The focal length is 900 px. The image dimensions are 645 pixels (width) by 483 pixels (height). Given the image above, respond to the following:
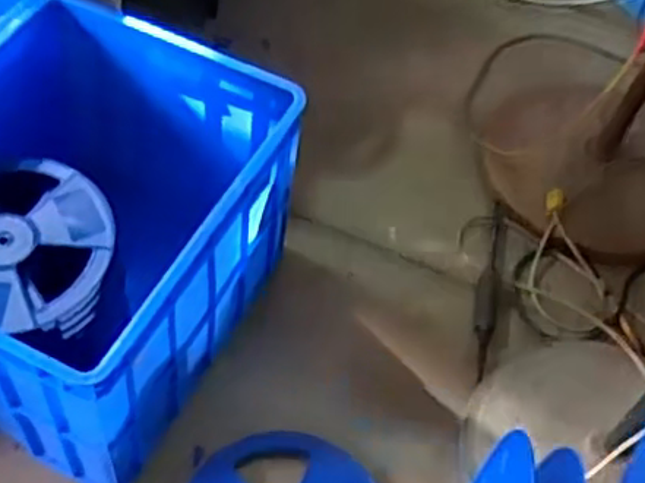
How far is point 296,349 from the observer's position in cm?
147.9

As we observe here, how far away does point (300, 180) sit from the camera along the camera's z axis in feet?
5.383

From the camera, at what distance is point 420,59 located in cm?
188.5

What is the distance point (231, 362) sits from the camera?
145.2 centimetres

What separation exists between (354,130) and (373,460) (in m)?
0.647

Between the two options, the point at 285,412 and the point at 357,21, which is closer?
the point at 285,412

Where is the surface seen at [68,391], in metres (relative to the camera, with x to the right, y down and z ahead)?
(-0.305, 0.180, 1.057)

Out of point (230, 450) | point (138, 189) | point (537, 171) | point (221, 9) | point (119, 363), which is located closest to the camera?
point (119, 363)

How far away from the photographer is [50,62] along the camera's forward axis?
4.746 feet

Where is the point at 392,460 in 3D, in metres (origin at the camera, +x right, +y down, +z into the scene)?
(0.108, 0.337, 1.389)

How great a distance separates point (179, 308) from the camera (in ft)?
3.927

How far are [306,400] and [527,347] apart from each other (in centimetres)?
38.7

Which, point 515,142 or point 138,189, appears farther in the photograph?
point 515,142

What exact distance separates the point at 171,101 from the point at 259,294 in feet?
1.144

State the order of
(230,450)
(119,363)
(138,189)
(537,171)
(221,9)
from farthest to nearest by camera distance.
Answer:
(221,9), (537,171), (138,189), (230,450), (119,363)

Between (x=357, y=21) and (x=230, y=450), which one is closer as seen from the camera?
(x=230, y=450)

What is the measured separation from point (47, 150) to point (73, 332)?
1.310 ft

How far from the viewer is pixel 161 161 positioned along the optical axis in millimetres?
1495

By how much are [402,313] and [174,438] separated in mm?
439

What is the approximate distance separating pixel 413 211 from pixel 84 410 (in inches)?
31.19

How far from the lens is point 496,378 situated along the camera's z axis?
4.886 feet

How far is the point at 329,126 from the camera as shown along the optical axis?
174.2cm

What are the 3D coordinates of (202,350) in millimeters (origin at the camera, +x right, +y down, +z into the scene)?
(-185, 168, 1379)
